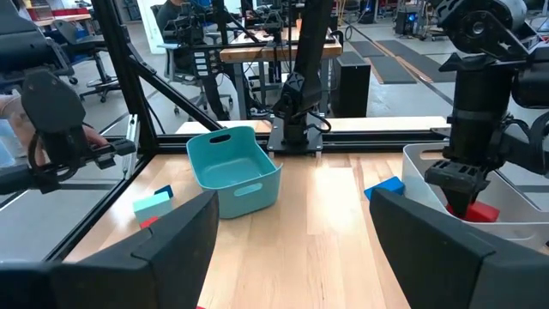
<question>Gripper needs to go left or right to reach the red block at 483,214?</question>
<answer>Right, that's it.</answer>
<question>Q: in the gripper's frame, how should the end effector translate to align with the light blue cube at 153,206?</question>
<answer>0.217 m to the left and 0.198 m down should do it.</answer>
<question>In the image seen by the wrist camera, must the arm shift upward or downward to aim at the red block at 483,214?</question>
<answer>Move the hand down.</answer>
